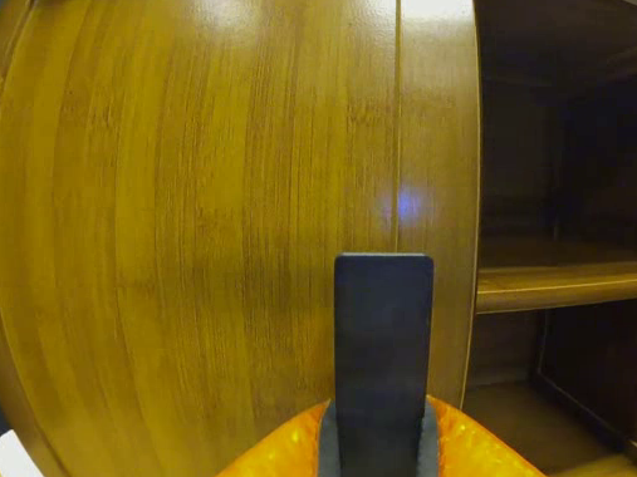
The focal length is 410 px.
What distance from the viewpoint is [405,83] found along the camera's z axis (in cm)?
15.0

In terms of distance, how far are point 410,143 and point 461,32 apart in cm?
6.2

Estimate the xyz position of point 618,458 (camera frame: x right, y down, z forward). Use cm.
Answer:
(32.9, 30.0, 29.7)

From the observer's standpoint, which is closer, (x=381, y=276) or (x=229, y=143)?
(x=381, y=276)

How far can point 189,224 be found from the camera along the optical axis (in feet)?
0.57

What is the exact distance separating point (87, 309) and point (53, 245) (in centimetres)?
4.1

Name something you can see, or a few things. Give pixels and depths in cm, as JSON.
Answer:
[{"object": "dark upright handle", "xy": [382, 355], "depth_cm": 12.0}]

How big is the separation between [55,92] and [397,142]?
178mm

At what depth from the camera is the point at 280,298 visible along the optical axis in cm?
17.5

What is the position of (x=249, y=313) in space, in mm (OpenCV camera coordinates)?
(-32, 38, 177)

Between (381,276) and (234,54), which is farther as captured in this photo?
(234,54)

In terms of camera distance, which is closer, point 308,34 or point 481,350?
point 308,34

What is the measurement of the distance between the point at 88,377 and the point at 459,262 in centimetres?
20.3

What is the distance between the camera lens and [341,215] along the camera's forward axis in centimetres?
16.7

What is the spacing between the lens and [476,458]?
9.0 centimetres

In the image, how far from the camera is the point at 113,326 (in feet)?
0.59

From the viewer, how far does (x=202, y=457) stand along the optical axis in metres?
0.19

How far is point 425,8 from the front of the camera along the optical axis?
0.14 metres
